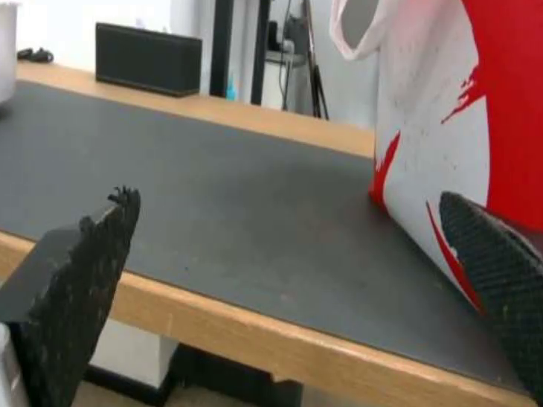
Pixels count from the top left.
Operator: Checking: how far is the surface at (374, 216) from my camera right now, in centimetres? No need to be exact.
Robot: It's 38 centimetres away.
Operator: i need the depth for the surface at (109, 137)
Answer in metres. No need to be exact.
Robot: Looks like 0.47 metres.
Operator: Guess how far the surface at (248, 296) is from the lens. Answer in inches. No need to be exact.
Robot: The depth is 10 inches.
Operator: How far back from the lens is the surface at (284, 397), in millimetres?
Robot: 1165 millimetres, roughly.
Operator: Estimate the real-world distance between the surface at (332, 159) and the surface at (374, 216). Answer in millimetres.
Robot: The distance is about 168 millimetres.
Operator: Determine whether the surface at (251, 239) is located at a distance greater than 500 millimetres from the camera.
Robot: No.
